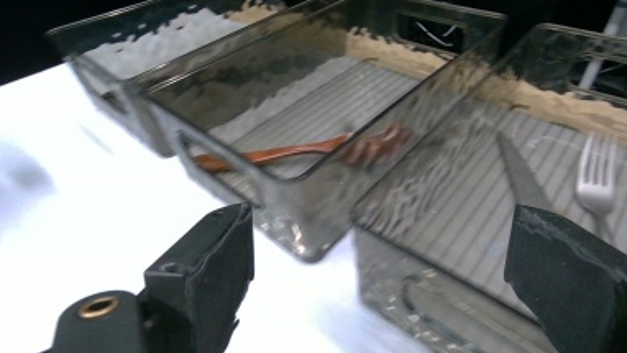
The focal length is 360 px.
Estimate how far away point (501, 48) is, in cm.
32.0
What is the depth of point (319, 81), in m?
0.387
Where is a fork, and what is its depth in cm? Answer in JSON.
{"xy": [596, 160], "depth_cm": 28.0}
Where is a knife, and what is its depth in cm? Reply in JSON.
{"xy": [529, 192], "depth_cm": 26.0}
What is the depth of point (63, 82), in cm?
43.6
